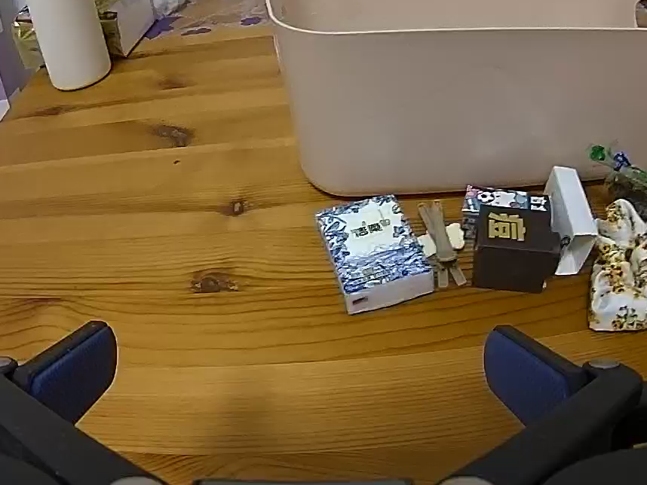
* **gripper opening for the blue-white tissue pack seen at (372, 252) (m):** 0.049
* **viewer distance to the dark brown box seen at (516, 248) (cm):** 27.6
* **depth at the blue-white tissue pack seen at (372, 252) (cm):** 29.6
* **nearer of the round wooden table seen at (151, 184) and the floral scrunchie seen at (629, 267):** floral scrunchie
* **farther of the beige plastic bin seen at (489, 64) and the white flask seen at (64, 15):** white flask
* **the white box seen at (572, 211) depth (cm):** 29.4
